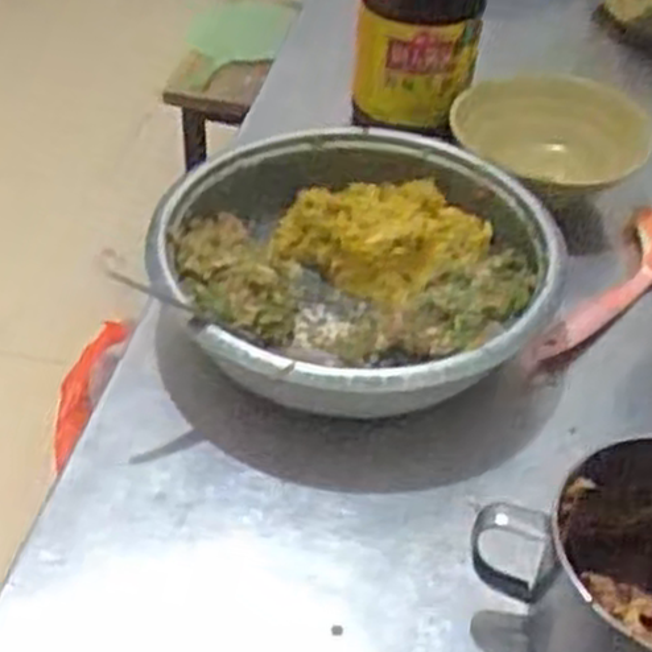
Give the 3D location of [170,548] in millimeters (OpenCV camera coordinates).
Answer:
(-97, 139, 636)

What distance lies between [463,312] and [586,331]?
12.9cm

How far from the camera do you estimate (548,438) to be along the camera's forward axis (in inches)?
27.80

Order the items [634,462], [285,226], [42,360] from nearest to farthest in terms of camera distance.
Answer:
[634,462] < [285,226] < [42,360]

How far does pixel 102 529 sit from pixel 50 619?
64mm

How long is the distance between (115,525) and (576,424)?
1.048 ft

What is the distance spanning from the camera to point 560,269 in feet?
2.352

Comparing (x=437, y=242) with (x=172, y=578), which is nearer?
(x=172, y=578)

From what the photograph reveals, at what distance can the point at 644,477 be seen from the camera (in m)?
0.582

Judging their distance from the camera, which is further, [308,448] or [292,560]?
[308,448]

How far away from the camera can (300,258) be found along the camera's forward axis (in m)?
0.830

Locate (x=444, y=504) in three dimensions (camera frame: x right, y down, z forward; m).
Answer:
(0.077, 0.116, 0.665)

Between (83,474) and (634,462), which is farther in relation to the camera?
(83,474)

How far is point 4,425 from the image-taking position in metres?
1.770

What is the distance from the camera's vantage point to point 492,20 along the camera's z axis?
4.213ft

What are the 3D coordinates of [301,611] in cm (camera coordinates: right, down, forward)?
(-1.4, 16.8, 60.0)

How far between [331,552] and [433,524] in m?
0.068

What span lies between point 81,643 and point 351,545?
0.564 ft

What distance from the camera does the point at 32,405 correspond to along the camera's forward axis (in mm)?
1771

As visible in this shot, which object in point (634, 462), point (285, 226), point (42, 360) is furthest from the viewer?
point (42, 360)

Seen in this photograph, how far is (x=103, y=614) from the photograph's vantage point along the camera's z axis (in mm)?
607

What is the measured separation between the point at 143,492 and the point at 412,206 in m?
0.317

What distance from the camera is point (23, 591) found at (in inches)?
24.23
